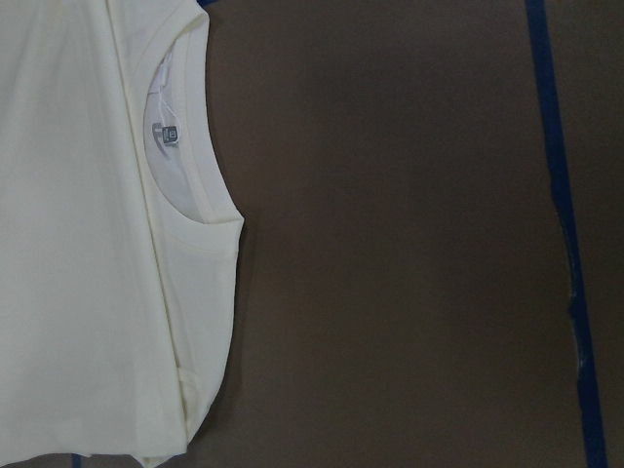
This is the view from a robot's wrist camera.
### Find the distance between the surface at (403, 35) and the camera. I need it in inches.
Its depth is about 11.5 in.

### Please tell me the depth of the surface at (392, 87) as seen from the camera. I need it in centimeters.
Estimated at 29.5 cm.

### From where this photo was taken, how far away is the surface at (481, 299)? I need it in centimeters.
About 27.0 cm from the camera.

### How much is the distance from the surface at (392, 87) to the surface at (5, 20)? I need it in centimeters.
Approximately 39.1 cm.

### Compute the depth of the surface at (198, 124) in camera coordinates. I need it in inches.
Roughly 13.6 in from the viewpoint.

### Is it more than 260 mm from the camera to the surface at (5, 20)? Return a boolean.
True

